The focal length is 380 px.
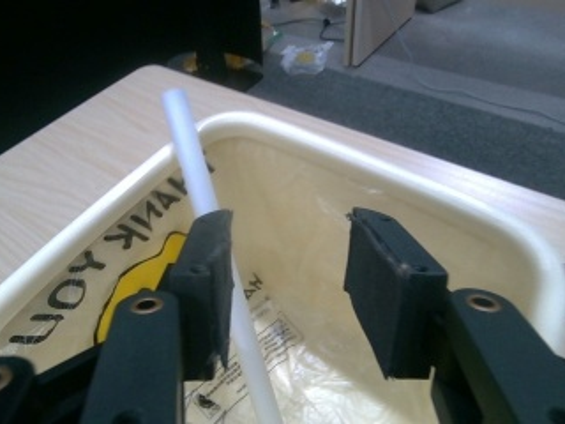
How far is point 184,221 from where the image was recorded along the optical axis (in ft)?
0.643

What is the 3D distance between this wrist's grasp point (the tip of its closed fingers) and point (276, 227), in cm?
11.1

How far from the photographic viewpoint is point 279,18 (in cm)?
202.3

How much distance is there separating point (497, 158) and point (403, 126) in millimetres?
314

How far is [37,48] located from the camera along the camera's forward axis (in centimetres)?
104.2

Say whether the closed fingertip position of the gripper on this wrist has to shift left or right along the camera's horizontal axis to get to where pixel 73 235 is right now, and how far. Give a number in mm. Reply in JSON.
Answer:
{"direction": "left", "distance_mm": 83}

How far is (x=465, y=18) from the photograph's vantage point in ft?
6.142

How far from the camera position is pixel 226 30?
1.453 meters

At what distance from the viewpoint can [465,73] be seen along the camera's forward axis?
5.198 ft

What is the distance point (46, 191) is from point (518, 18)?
2.148m

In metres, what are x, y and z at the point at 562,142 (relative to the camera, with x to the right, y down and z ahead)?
(0.903, -0.226, 1.303)

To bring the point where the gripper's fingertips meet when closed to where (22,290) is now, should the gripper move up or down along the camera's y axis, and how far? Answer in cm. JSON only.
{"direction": "down", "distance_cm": 2.0}

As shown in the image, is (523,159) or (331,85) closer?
(523,159)

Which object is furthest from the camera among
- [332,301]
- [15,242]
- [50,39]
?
[50,39]

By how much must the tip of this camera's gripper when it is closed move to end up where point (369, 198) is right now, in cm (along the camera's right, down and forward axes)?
(3.6, -1.4, 5.5)

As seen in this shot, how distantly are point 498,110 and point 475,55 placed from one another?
0.380 m

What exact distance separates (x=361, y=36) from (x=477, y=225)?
1.651 m

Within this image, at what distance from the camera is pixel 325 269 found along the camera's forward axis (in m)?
0.223

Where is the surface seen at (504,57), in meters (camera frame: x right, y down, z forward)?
(0.908, -0.636, 1.638)

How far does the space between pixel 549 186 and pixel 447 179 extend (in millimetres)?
1053

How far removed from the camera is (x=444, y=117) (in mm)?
1417

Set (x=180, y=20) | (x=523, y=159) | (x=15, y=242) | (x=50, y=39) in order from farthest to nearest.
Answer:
(x=180, y=20) > (x=523, y=159) > (x=50, y=39) > (x=15, y=242)

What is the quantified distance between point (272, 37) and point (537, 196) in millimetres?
1760

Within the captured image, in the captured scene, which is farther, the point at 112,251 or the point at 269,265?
the point at 269,265

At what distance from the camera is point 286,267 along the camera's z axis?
0.807 ft

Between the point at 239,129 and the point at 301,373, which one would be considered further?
the point at 301,373

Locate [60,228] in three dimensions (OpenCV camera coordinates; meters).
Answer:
(-0.206, 0.016, 0.341)
